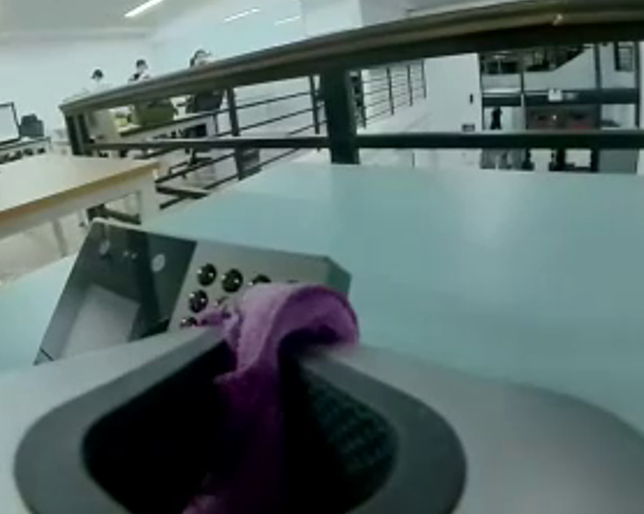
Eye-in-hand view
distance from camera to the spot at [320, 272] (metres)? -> 0.139 metres.
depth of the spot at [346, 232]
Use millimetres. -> 431 millimetres.
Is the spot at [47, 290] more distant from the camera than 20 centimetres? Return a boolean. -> True
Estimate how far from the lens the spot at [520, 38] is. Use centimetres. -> 50.8 centimetres.
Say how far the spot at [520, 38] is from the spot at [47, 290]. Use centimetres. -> 79.8 centimetres.
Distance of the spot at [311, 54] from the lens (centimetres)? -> 68.5 centimetres.
